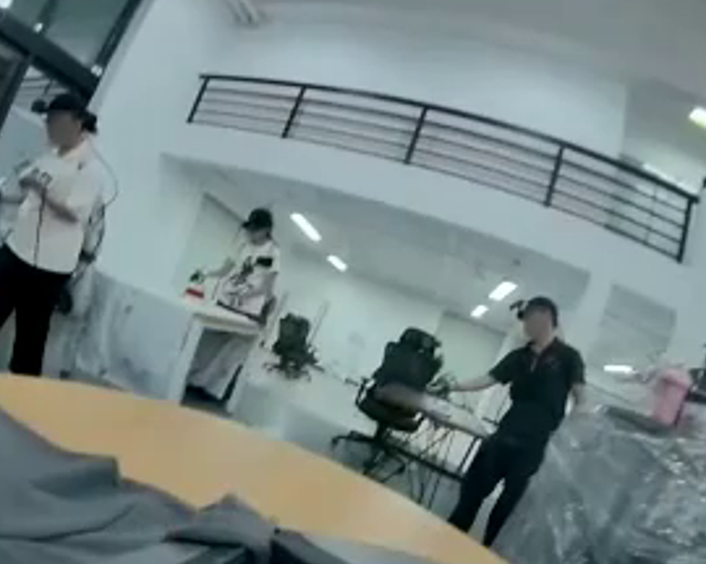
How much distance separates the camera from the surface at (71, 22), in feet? 11.1 ft.
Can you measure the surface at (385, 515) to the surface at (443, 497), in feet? 9.4 ft.
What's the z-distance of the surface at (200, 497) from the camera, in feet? 1.2 ft.
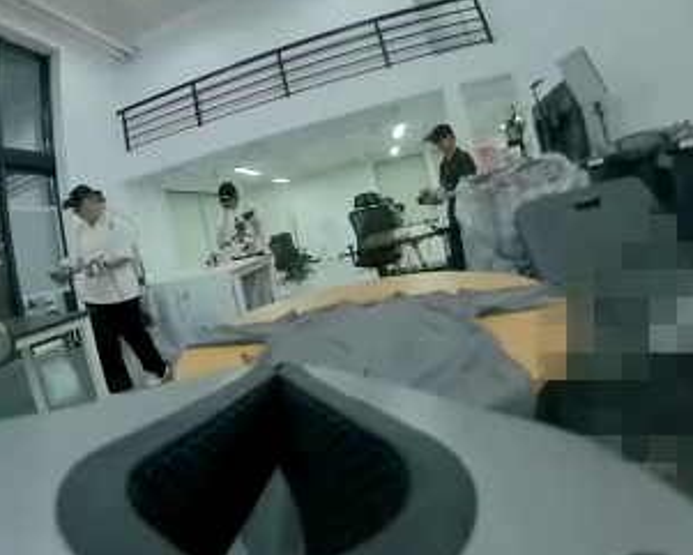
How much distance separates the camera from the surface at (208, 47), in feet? 14.6 ft.
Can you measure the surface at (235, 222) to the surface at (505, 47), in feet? 13.2 ft.
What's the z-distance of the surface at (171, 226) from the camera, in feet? 20.3 ft.
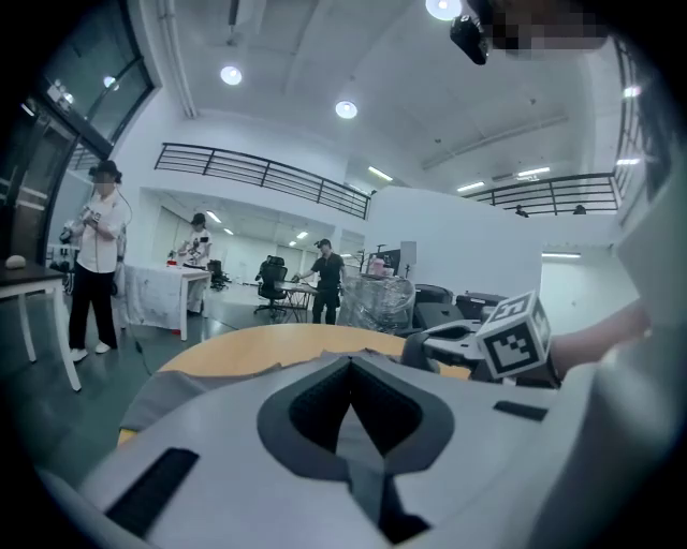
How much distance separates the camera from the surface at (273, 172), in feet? 11.7 ft.
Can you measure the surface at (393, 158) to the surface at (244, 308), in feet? 21.9 ft.
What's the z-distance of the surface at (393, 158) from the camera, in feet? 16.6 ft.
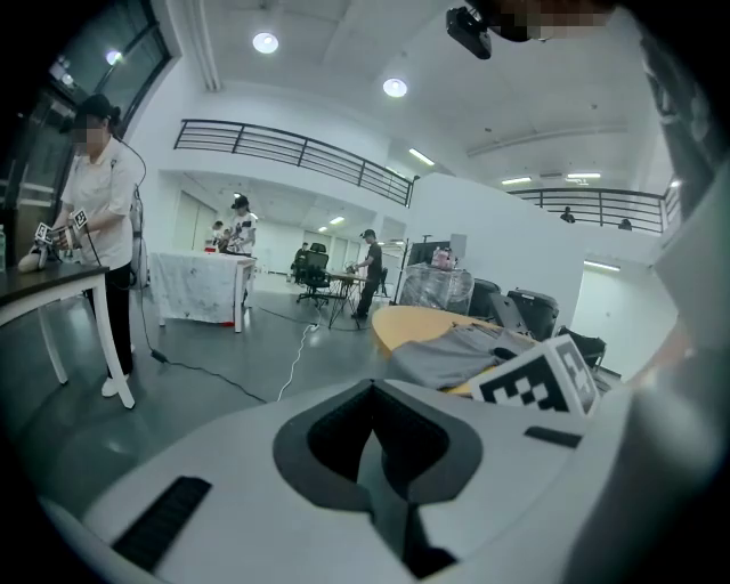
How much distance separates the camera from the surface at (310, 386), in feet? 3.8 ft.
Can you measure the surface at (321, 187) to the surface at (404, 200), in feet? 8.0 ft.
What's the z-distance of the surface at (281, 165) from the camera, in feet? 9.7 ft.
